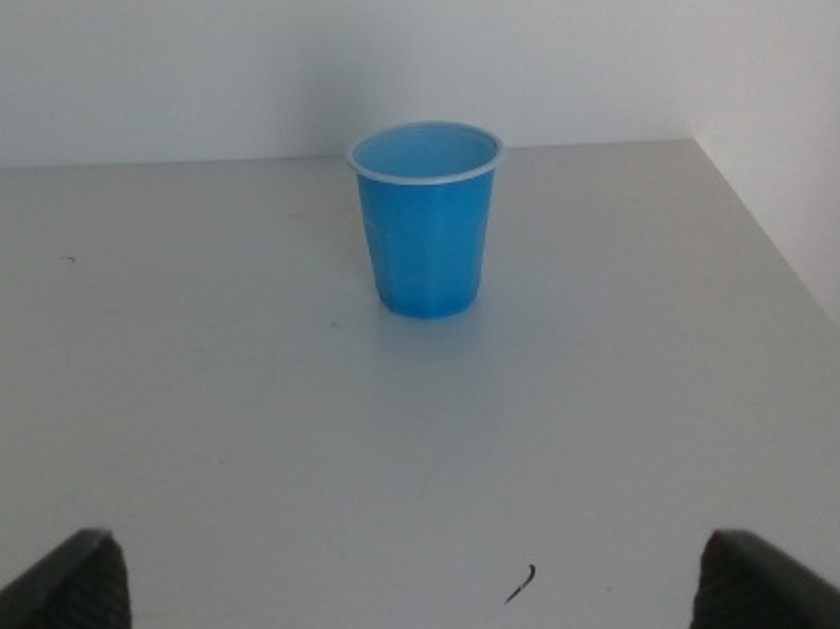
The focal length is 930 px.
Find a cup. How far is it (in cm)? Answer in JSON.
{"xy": [426, 216], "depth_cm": 40.6}
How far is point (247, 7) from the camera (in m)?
0.578
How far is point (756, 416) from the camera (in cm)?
37.0
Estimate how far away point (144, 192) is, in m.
0.603
